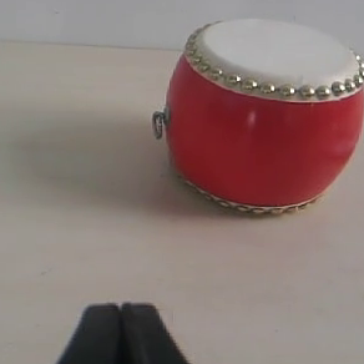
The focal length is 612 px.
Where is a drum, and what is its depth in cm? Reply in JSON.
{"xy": [266, 120], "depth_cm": 38.4}
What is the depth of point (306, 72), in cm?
39.0
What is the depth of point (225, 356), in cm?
33.3
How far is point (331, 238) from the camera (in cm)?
42.3
